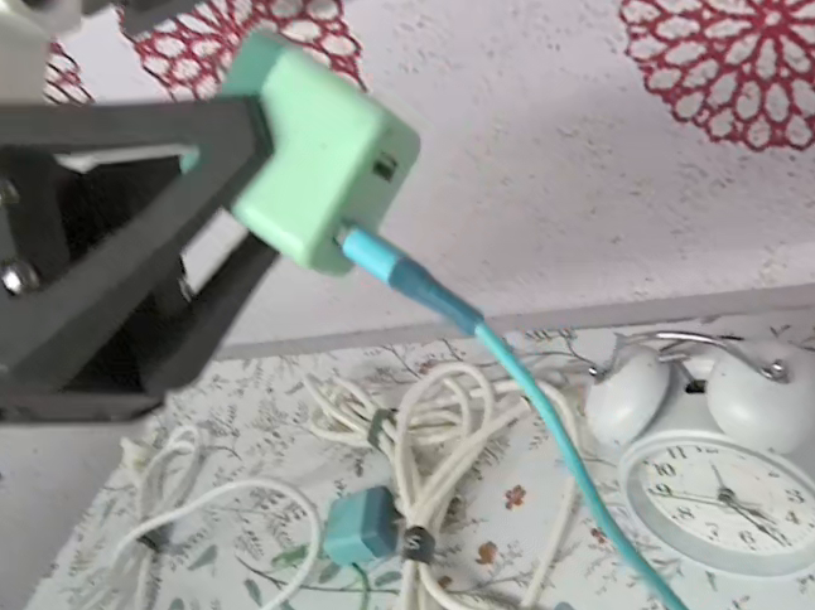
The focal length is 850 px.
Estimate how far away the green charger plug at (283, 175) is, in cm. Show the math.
Actual span ≈ 4.0 cm
Edges: (248, 228), (348, 79)
Span in the image = sqrt((348 - 248)^2 + (228 - 79)^2) = 179 px
Depth = focal length * actual span / span in the image = 850 * 4.0 / 179 = 19.0 cm
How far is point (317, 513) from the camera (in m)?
0.657
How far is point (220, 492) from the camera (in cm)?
73.8
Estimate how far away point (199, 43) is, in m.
0.641
